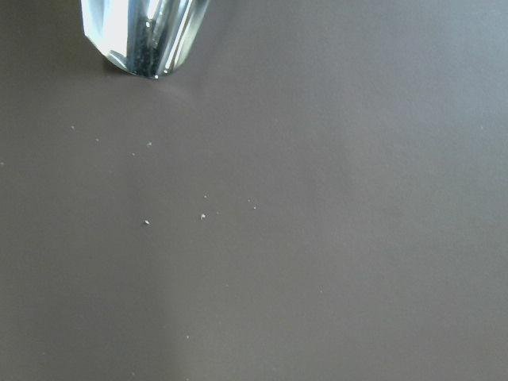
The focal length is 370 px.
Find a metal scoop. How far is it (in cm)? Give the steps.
Position in the image: (147, 32)
Endpoints: (89, 39), (194, 39)
Size in pixels = 194 − 89 = 105 px
Actual size ≈ 6.8 cm
Depth = focal length × actual size ÷ size in pixels = 370 × 6.8 ÷ 105 = 24.0 cm
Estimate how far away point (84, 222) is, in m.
0.26
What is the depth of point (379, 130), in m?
0.28
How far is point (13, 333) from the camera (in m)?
0.26
